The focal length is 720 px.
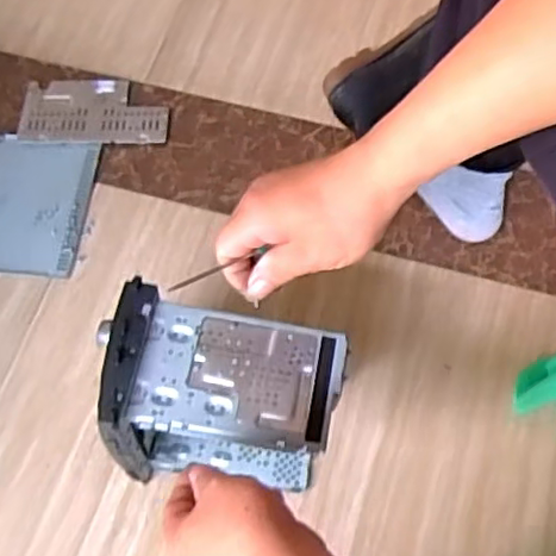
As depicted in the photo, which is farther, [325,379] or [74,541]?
[74,541]

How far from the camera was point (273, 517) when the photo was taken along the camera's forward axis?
400 mm

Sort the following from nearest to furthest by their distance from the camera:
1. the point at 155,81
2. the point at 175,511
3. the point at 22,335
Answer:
the point at 175,511
the point at 22,335
the point at 155,81

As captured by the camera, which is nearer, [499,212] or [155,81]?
[499,212]

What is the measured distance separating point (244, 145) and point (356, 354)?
0.295m

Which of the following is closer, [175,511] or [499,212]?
[175,511]

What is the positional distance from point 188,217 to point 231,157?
0.306 ft

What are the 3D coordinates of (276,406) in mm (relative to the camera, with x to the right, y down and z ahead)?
(-1, 97, 545)

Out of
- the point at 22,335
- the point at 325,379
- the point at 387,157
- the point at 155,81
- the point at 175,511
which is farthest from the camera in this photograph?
the point at 155,81

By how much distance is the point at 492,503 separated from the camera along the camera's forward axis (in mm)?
686

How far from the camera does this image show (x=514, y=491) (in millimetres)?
688

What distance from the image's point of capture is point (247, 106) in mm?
892

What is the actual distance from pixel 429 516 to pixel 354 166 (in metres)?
0.415

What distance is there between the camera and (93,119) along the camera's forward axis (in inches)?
34.88

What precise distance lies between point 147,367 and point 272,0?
0.610m

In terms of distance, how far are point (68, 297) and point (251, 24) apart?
433 mm

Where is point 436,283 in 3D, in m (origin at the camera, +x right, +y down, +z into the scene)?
(0.174, 0.007, 0.781)

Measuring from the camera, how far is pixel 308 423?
54.1cm

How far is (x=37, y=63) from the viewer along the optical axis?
0.932 metres

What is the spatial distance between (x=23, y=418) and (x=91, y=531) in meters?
0.136

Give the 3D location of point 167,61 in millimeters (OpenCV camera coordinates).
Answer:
(-141, -276, 922)

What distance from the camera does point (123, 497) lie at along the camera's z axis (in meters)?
0.707

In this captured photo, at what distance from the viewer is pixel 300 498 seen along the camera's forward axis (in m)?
0.692
